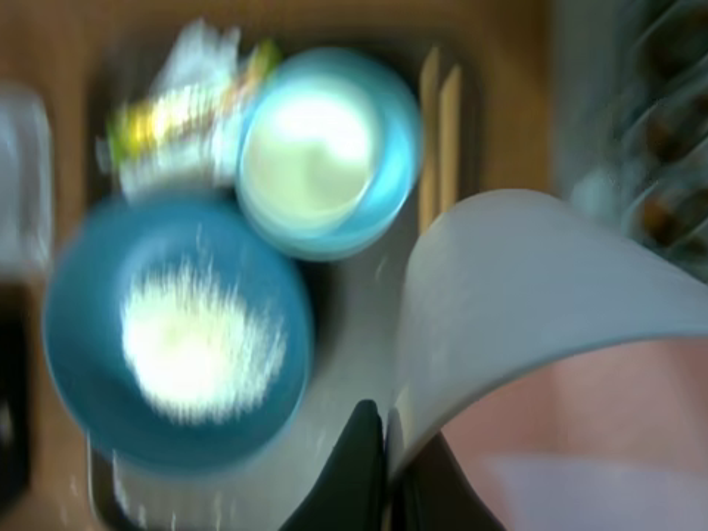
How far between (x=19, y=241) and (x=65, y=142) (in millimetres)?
92

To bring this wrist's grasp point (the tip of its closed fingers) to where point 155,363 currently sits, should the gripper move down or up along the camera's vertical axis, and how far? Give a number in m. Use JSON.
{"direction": "down", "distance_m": 0.044}

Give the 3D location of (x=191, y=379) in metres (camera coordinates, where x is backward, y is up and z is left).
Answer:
(-0.388, -0.091, 0.128)

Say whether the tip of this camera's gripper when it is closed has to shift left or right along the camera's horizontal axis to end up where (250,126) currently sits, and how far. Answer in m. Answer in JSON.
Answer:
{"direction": "left", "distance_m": 0.073}

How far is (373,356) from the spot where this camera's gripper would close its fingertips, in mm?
271

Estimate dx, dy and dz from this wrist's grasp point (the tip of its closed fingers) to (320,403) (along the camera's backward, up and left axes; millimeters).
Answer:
(-279, -73, 30)

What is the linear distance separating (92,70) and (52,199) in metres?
0.110

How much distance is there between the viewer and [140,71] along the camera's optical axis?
37.9 centimetres

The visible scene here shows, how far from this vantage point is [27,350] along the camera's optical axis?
0.420m

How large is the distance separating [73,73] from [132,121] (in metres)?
0.091

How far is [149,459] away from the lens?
14.07 inches

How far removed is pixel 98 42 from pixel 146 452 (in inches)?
12.61

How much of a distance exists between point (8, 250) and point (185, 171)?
18.7cm

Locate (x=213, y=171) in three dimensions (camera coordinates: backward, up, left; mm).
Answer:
(-349, 67, 100)

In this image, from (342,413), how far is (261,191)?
0.180 m

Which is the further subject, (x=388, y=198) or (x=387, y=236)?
(x=387, y=236)

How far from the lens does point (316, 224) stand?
30.2 cm

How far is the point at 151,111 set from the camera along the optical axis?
0.353 metres

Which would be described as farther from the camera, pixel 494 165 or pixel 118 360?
pixel 118 360

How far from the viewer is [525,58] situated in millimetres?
327

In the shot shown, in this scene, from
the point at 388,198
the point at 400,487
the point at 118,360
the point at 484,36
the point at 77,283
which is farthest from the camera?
the point at 118,360

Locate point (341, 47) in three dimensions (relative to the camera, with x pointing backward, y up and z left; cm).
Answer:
(-34.9, 15.9, 0.8)

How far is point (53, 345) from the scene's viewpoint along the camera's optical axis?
14.22 inches

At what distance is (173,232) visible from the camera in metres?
0.371

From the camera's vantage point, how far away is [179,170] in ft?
1.156

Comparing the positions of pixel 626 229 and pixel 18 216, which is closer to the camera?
pixel 626 229

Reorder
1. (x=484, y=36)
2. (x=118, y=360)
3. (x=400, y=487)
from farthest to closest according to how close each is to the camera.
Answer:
1. (x=118, y=360)
2. (x=484, y=36)
3. (x=400, y=487)
